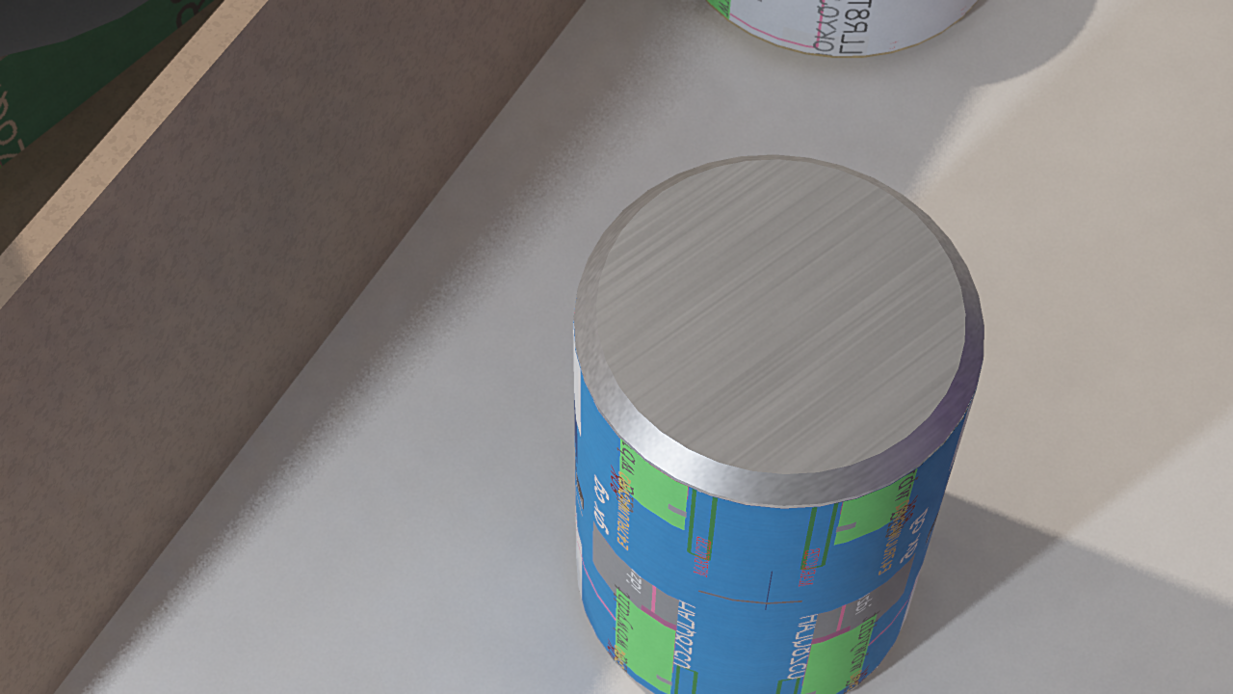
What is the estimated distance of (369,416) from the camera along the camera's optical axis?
1.643ft

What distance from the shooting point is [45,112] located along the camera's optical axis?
1.745ft

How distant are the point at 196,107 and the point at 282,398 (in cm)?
11.4

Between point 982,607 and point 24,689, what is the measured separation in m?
0.206

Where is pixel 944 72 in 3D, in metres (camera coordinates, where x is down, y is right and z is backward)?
(-0.070, 0.084, -0.554)

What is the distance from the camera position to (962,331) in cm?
38.5

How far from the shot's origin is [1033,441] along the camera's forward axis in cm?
49.9

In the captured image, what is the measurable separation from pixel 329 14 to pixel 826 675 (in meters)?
0.168

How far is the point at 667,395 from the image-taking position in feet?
1.240

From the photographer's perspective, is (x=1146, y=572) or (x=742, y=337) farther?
(x=1146, y=572)

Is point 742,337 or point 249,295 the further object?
point 249,295

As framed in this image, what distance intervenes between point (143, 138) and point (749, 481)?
0.414 feet

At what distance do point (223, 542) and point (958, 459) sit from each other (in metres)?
0.167

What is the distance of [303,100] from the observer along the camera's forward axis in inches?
17.43

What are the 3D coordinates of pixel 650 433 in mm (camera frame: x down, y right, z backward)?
(15, 6, -375)

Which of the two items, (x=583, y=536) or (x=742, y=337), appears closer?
(x=742, y=337)

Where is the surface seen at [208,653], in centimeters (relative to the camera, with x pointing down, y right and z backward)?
(6.7, -8.8, -47.0)

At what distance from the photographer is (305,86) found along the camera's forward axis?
0.441m

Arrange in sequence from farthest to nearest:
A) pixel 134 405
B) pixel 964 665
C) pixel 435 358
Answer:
pixel 435 358 → pixel 964 665 → pixel 134 405

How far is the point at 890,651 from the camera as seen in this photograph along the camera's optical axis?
1.549 feet

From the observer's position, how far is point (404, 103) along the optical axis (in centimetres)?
48.9

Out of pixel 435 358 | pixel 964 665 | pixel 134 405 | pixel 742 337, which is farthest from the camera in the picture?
pixel 435 358

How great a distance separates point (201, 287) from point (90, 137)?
11.5cm
